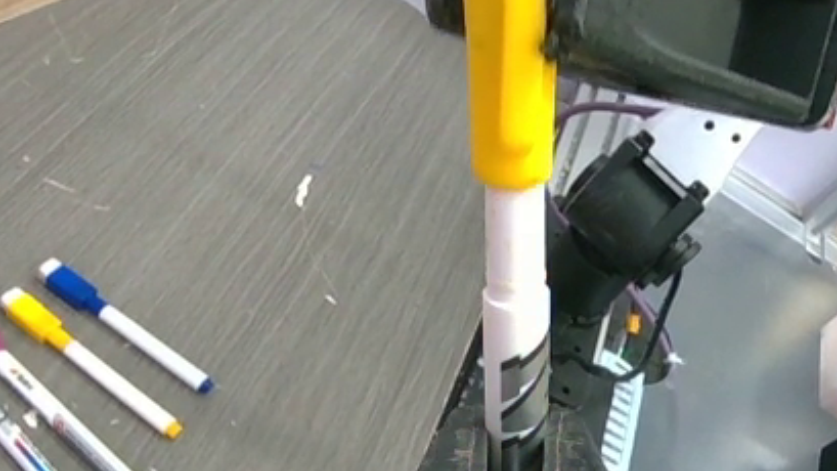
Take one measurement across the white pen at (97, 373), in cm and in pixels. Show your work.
Actual size ≈ 11.3 cm
Endpoints: (5, 293), (172, 437)
Apparent size = √((172 − 5)² + (437 − 293)²) = 221 px
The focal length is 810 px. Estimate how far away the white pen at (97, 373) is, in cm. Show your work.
Distance from the camera = focal length × actual size / apparent size = 810 × 11.3 / 221 = 41.4 cm
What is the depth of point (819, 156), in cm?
82.9
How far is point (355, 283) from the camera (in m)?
0.538
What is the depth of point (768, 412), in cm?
67.1
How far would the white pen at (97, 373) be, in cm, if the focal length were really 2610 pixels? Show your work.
Distance from the camera = focal length × actual size / apparent size = 2610 × 11.3 / 221 = 133.5 cm
